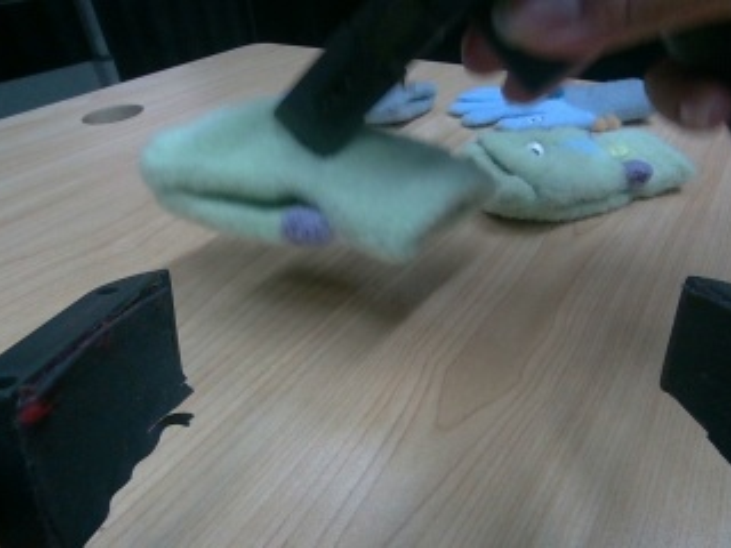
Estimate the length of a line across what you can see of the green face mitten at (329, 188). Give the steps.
True size ≈ 10.7 cm
Edges: (156, 139), (450, 223)
Apparent size = √((450 - 156)² + (223 - 139)²) = 306 px
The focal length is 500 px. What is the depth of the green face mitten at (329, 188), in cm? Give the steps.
Depth = focal length × true size / apparent size = 500 × 10.7 / 306 = 17.5 cm
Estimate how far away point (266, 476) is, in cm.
14.2
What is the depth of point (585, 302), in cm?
19.5
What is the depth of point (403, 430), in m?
0.153
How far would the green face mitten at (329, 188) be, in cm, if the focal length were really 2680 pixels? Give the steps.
Depth = focal length × true size / apparent size = 2680 × 10.7 / 306 = 93.7 cm
